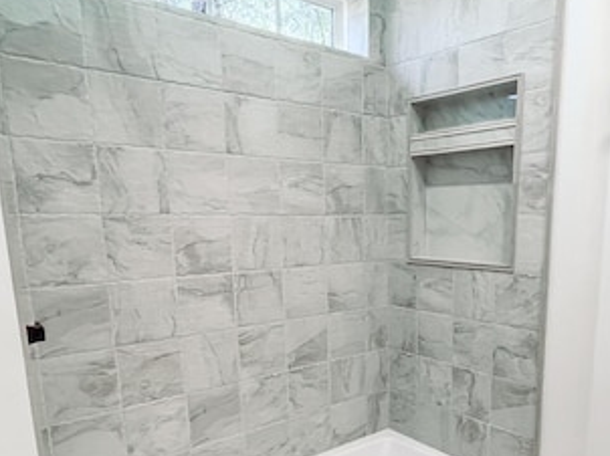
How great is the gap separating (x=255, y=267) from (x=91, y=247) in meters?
0.54

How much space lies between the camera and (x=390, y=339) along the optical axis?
7.64 feet

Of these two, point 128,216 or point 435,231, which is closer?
point 128,216

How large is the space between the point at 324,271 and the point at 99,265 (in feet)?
2.73

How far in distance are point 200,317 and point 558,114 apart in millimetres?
1419

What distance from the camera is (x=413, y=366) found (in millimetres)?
2209

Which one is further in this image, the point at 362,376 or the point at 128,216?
the point at 362,376

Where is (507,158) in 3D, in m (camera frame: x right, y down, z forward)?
(0.81, -0.26, 1.97)

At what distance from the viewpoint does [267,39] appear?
6.70 ft

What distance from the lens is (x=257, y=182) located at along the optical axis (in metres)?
2.01

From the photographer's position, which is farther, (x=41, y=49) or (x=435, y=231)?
(x=435, y=231)

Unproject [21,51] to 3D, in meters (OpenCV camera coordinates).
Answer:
(-0.73, -0.44, 1.67)

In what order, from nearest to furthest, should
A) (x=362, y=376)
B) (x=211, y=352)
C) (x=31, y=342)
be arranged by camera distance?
(x=31, y=342), (x=211, y=352), (x=362, y=376)

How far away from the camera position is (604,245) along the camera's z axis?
5.21ft

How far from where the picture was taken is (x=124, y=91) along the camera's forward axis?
5.88 feet

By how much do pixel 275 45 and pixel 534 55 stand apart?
0.92 meters

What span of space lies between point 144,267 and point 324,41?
1278 millimetres

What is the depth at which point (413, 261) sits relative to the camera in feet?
7.27

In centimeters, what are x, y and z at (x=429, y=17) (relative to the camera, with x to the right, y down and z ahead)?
(52, -81, 216)

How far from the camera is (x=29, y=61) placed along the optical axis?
1676 mm

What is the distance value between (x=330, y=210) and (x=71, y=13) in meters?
1.01

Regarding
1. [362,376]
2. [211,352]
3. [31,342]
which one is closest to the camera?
[31,342]

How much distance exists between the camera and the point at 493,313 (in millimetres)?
1853
